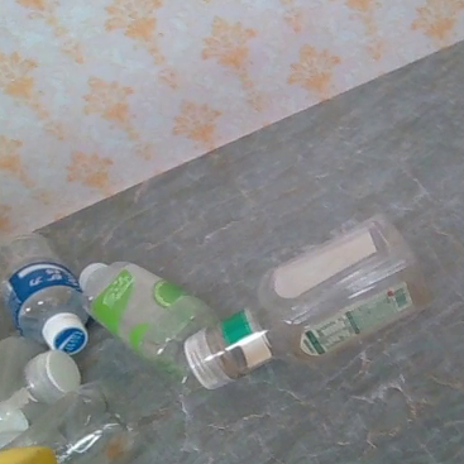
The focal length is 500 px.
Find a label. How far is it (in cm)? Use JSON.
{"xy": [363, 319], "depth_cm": 31.7}
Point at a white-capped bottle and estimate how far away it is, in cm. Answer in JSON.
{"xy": [39, 288], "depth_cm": 41.4}
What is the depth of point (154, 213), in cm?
53.9
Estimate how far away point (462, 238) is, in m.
0.368
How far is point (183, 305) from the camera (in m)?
0.346
